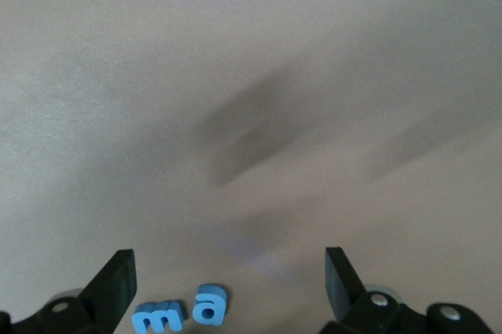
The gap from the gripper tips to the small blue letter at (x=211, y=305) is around 9.8 centimeters.
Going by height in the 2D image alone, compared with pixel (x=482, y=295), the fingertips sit higher.
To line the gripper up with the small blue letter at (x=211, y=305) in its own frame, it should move 1.9 centimeters left and 7.3 centimeters down.
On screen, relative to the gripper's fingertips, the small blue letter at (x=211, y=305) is lower.
